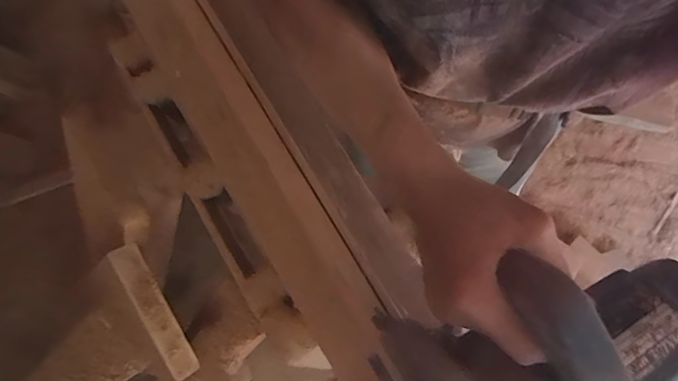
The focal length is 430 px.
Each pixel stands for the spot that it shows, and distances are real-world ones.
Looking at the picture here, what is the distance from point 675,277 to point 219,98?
0.612 meters

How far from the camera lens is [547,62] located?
0.284 metres

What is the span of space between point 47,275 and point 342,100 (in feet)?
4.049

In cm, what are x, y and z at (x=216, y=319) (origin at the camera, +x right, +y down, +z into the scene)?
(-18.0, 19.6, 66.8)

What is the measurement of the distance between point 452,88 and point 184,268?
110.3cm

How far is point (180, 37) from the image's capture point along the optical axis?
673mm

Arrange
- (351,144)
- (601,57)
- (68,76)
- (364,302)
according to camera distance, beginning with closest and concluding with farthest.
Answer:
(601,57), (364,302), (351,144), (68,76)

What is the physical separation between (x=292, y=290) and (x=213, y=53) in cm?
31.8

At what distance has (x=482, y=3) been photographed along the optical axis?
0.246 meters

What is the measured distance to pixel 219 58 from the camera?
22.19 inches

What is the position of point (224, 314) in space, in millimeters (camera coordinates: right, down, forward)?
(-169, 188, 668)

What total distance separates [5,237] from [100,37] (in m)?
0.761

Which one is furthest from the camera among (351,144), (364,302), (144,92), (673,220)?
(673,220)

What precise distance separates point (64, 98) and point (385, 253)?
136.4 centimetres

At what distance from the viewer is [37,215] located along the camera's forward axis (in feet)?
4.179

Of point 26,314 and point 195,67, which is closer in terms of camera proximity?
point 195,67

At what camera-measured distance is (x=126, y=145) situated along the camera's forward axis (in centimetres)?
64.4

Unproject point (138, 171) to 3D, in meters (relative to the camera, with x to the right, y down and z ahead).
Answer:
(-0.277, -0.026, 0.640)

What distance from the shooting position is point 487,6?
24.8 centimetres

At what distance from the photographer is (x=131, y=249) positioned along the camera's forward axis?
0.608m

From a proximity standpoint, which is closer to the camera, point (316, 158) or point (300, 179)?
point (300, 179)

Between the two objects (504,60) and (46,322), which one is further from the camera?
(46,322)

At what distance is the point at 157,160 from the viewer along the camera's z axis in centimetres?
65.7
